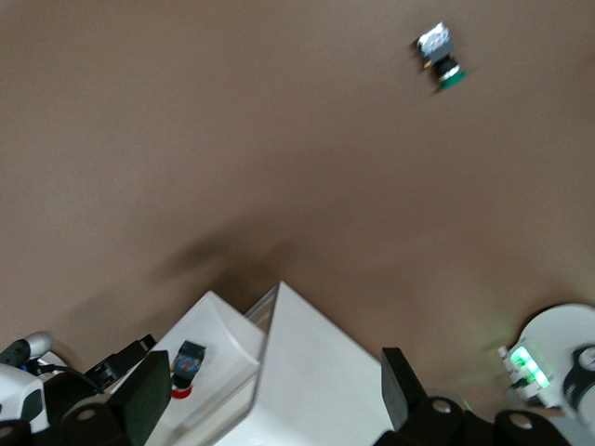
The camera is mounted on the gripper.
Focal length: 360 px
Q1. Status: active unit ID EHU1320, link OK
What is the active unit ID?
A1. The active unit ID is EHU1320.

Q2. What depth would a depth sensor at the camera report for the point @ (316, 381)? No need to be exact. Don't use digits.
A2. four hundred ninety-two millimetres

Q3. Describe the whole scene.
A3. A plain brown surface fills most of the view, with a small silver, black and green part lying near the top right. White box-like shapes stand at the bottom centre, and a small dark part with a red end is on the left one. Black gripper fingers show along the bottom edge, and a round white device with a glowing green light is at the right.

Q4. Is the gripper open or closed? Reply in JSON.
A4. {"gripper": "open"}

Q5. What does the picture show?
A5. A wrist or gripper camera looks down on a brown surface with white box-like objects, two small electronic-looking parts and a white device with a green light.

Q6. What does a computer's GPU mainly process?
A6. Graphics and parallel computations

